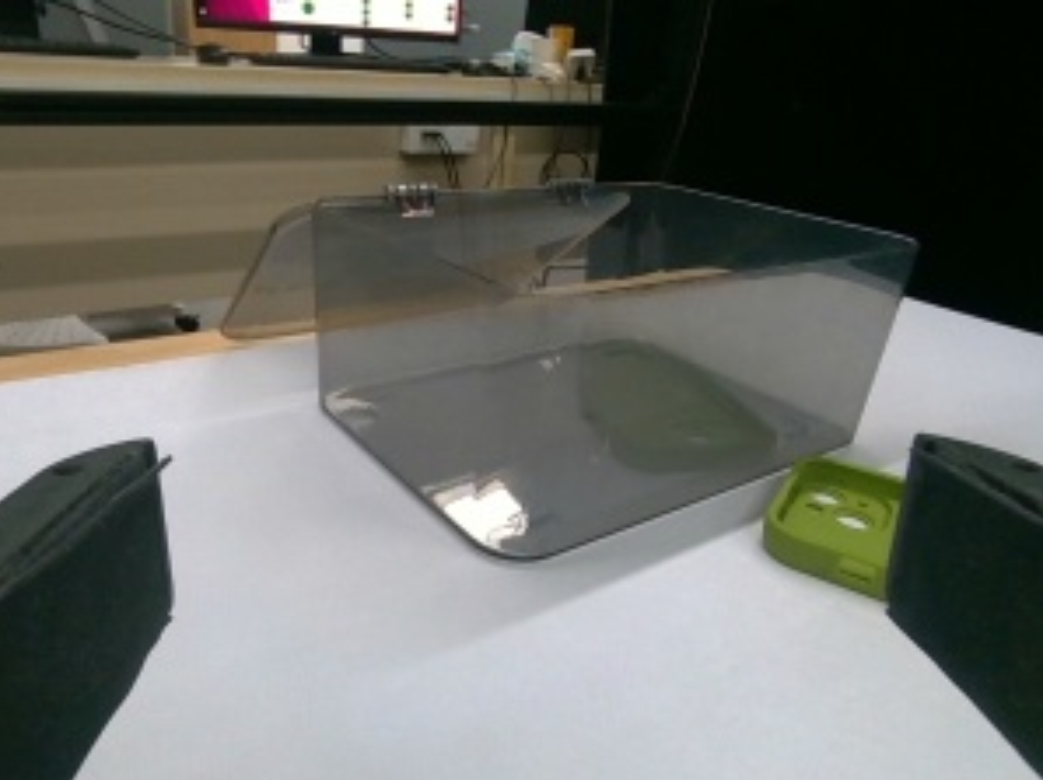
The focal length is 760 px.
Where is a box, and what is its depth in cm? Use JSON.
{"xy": [600, 341], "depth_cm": 23.8}
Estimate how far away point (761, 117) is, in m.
1.51
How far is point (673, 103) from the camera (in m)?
1.43
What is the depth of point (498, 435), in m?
0.24
